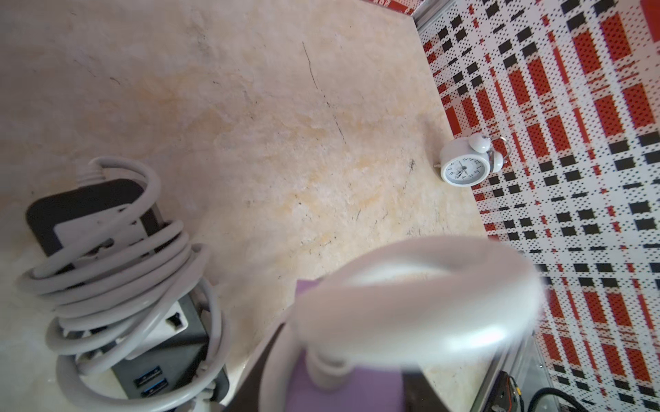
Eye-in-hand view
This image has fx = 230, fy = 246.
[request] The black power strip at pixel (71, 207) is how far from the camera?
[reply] about 123 mm
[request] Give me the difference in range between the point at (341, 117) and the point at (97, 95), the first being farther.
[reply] about 159 mm
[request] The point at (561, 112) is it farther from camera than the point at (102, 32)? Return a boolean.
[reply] true
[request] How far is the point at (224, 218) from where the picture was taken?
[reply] about 227 mm
